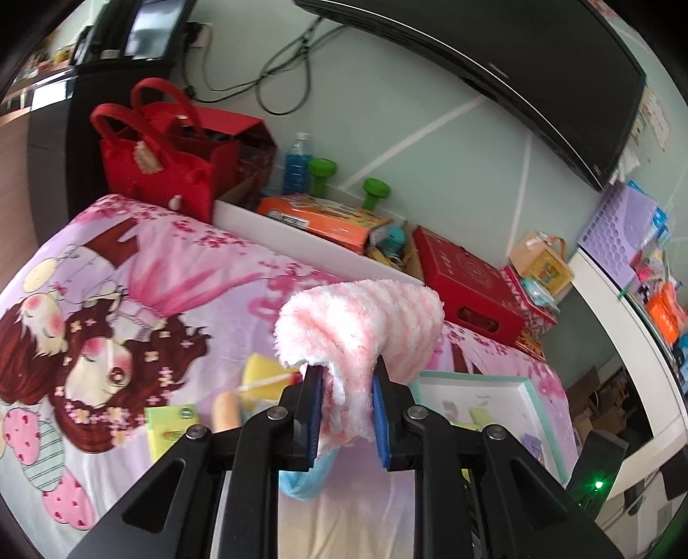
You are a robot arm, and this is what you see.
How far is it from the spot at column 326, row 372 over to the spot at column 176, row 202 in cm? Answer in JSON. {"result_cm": 45.7}
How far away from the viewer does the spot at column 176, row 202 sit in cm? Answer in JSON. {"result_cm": 39.1}
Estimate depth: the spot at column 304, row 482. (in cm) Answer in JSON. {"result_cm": 15.1}
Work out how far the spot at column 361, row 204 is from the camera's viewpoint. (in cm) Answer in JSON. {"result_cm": 69.5}
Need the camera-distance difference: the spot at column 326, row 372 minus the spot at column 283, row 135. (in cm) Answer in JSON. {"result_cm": -48.2}
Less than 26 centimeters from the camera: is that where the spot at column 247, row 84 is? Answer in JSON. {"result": false}
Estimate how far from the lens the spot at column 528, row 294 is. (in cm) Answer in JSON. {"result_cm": 63.1}
